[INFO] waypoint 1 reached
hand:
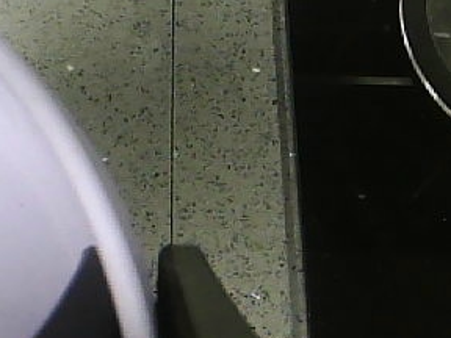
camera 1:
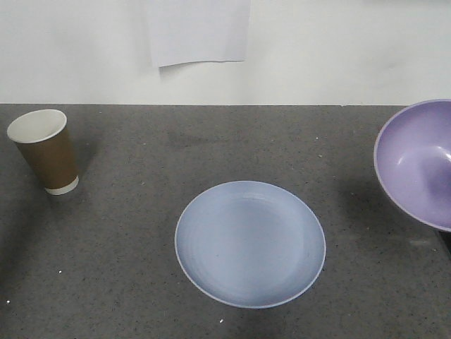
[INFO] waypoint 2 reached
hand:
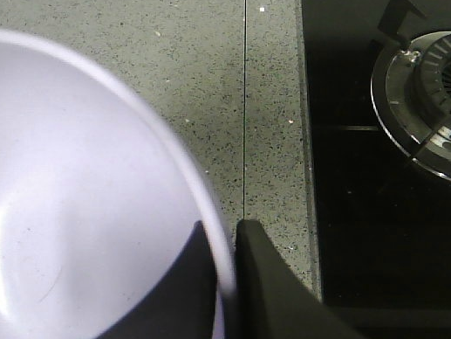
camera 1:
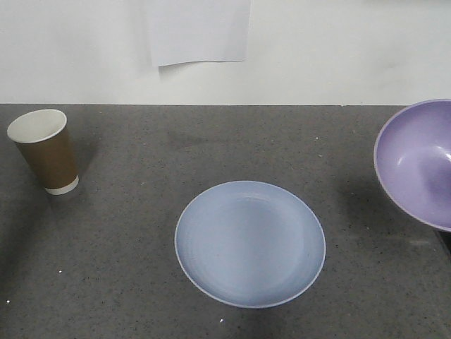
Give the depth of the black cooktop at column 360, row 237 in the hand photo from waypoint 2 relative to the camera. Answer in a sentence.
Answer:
Seen from the camera, the black cooktop at column 360, row 237 in the hand photo from waypoint 2 lies at a depth of 35.6 centimeters.
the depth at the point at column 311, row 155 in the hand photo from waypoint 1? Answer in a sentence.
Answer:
The point at column 311, row 155 in the hand photo from waypoint 1 appears at a camera distance of 38.8 centimeters.
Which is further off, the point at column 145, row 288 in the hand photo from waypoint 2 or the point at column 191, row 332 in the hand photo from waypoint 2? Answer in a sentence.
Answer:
Depth comparison of the point at column 145, row 288 in the hand photo from waypoint 2 and the point at column 191, row 332 in the hand photo from waypoint 2: the farther is the point at column 145, row 288 in the hand photo from waypoint 2.
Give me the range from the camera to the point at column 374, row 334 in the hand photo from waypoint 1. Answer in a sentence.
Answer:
The range from the camera to the point at column 374, row 334 in the hand photo from waypoint 1 is 35.5 centimeters.
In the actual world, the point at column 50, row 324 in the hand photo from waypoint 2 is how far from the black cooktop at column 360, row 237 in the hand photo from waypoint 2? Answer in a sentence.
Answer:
The segment joining the point at column 50, row 324 in the hand photo from waypoint 2 and the black cooktop at column 360, row 237 in the hand photo from waypoint 2 has a length of 26.6 centimeters.
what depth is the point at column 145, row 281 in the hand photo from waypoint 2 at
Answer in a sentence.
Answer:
The point at column 145, row 281 in the hand photo from waypoint 2 has a depth from the camera of 14.3 centimeters.
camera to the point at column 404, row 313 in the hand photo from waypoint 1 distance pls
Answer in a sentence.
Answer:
The estimated depth of the point at column 404, row 313 in the hand photo from waypoint 1 from the camera is 36.0 centimeters.
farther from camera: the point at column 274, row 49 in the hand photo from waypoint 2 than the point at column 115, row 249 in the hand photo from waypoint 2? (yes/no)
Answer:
Yes.
